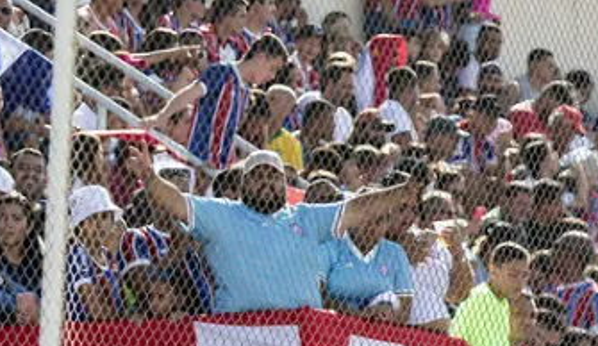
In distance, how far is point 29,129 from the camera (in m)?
18.4

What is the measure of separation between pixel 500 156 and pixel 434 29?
120 inches

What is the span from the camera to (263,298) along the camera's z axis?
15.5 metres

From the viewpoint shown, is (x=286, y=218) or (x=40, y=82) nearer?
(x=286, y=218)

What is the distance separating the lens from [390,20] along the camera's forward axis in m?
24.9

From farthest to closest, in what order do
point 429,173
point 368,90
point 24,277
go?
point 368,90
point 429,173
point 24,277

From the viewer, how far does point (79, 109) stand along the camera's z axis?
19418mm

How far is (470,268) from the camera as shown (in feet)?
57.8

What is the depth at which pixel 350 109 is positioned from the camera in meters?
22.8

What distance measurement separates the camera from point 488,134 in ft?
70.1

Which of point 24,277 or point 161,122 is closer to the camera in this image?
point 24,277

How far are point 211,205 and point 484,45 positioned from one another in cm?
892

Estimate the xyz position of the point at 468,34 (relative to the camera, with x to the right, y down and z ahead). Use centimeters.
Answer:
(86, -70, 2433)

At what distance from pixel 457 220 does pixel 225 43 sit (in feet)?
11.7

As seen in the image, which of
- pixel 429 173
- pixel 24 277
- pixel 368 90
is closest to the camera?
pixel 24 277

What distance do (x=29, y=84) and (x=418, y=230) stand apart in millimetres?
2374

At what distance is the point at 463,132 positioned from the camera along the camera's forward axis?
21300mm

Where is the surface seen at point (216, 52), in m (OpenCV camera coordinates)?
(-0.37, -0.54, 21.73)

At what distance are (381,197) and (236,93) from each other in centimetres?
302

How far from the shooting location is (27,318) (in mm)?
15021

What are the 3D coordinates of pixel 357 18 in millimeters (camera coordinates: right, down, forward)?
(304, -798, 24923)

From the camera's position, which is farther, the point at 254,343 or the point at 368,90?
the point at 368,90

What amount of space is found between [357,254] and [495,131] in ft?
16.4
